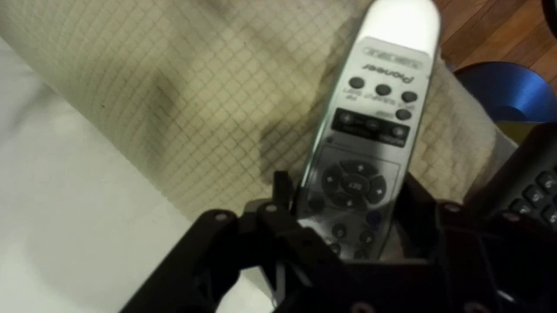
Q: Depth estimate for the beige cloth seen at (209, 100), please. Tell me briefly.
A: Roughly 16.4 centimeters.
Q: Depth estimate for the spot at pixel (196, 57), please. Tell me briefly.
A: Roughly 16.0 centimeters.
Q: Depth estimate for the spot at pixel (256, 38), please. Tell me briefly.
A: Roughly 15.8 centimeters.
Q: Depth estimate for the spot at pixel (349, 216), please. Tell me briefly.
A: Roughly 13.9 centimeters.
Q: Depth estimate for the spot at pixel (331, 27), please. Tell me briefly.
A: Roughly 16.2 centimeters.
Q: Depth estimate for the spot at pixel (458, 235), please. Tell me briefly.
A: Roughly 9.9 centimeters.
